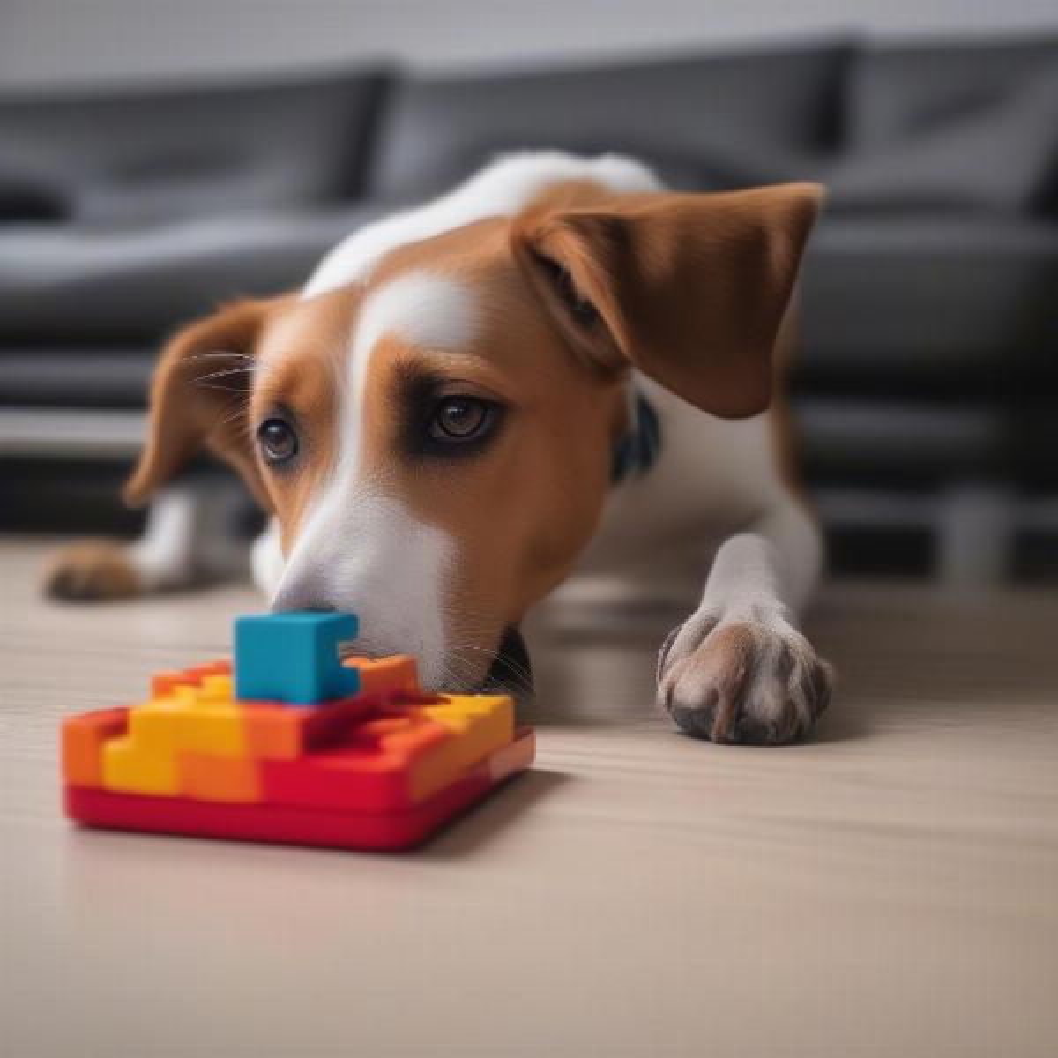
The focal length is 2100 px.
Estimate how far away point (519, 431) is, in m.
1.12
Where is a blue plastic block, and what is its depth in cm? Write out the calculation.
Pixel: (293, 656)
Endpoints: (235, 658), (353, 669)
Apparent span = √((353 - 235)² + (669 - 658)²) = 119 px
True span ≈ 4.6 cm
Depth = focal length · true span / apparent span = 2100 · 4.6 / 119 = 81.2 cm
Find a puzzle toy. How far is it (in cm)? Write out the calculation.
Pixel: (291, 746)
Endpoints: (62, 753), (531, 736)
Apparent span = √((531 - 62)² + (753 - 736)²) = 469 px
True span ≈ 18.1 cm
Depth = focal length · true span / apparent span = 2100 · 18.1 / 469 = 81.0 cm
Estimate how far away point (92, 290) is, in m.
2.17
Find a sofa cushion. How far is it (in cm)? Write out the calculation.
Pixel: (618, 119)
Endpoints: (381, 136), (836, 101)
Apparent span = √((836 - 381)² + (136 - 101)²) = 456 px
True span ≈ 54.5 cm
Depth = focal length · true span / apparent span = 2100 · 54.5 / 456 = 251.0 cm
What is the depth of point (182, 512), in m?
1.94
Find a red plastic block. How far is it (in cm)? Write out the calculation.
Pixel: (302, 817)
Endpoints: (73, 817), (531, 760)
Apparent span = √((531 - 73)² + (817 - 760)²) = 462 px
True span ≈ 17.8 cm
Depth = focal length · true span / apparent span = 2100 · 17.8 / 462 = 80.9 cm
